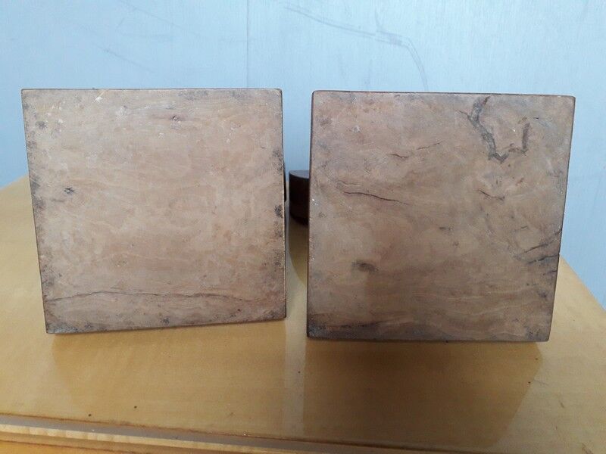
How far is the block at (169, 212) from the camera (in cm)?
26.4
